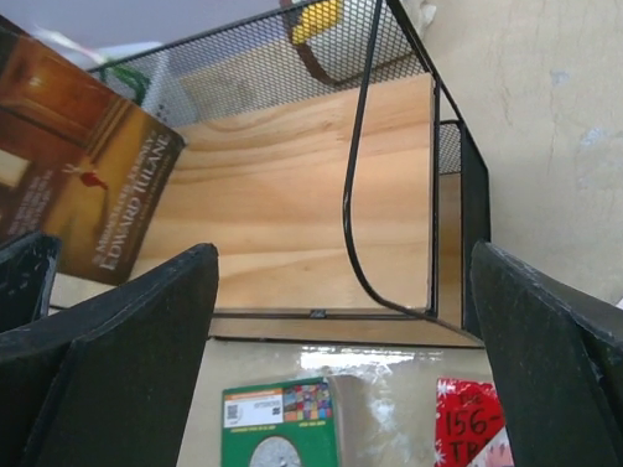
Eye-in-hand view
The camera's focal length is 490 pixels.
[request] On a centred gripper, which side is a bumper pad against the red book at pixel (470,419) least needed, left or right?
[reply] left
[request] Keeping the green book at pixel (285,431) visible while masking the red book at pixel (470,419), from which side of the image should a card slide in: right or left?
[reply] right
